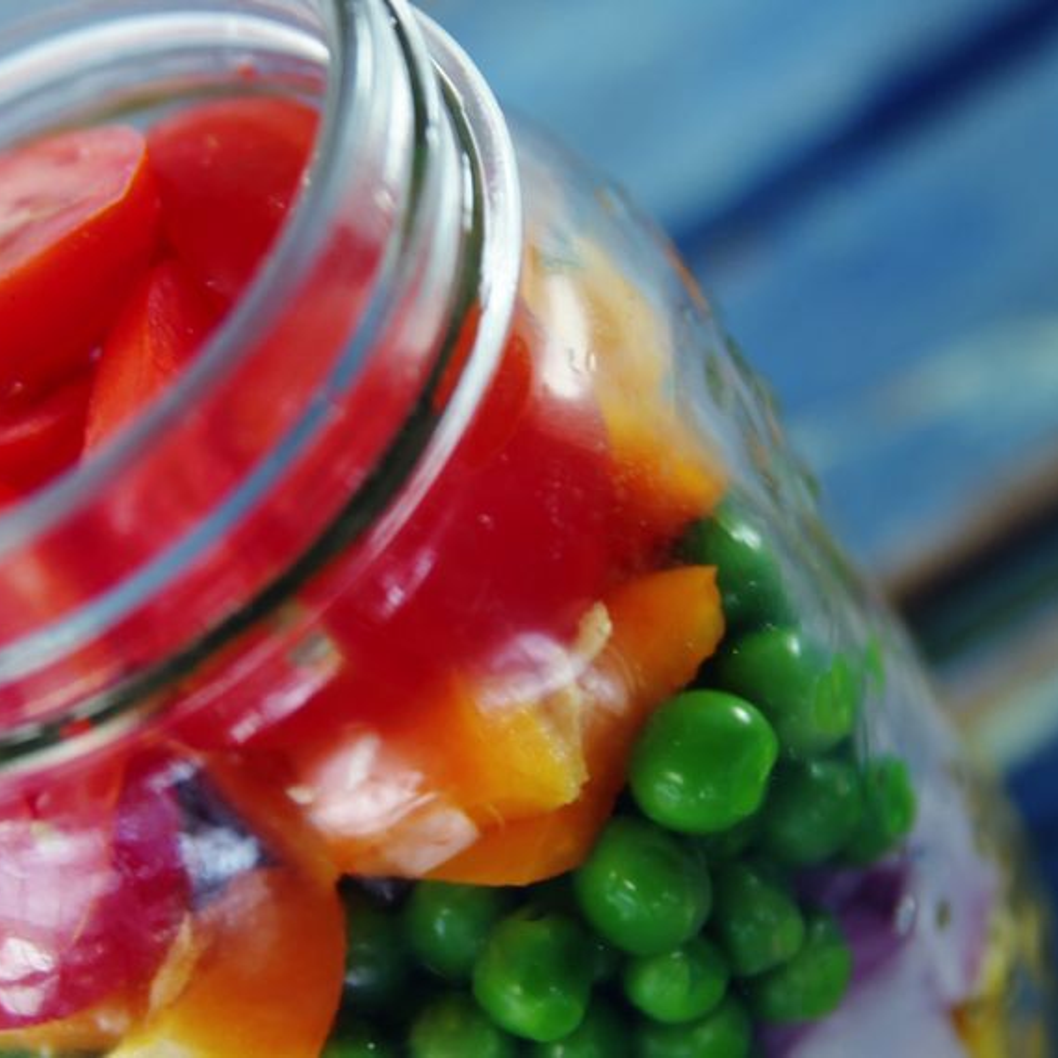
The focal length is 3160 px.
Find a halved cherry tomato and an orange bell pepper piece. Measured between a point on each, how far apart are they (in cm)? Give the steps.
Halved cherry tomato: at (10, 901), depth ≈ 19.2 cm
Orange bell pepper piece: at (613, 722), depth ≈ 19.3 cm
Gap across the image ≈ 3.8 cm
Depth gap = 19.3 − 19.2 = 0.1 cm
Distance = √(gap across the image² + depth gap²) = √(3.8² + 0.1²) = 3.8 cm
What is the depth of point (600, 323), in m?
0.205
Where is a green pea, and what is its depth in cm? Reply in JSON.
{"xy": [795, 687], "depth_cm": 20.1}
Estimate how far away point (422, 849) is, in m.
0.190
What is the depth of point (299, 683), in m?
0.186
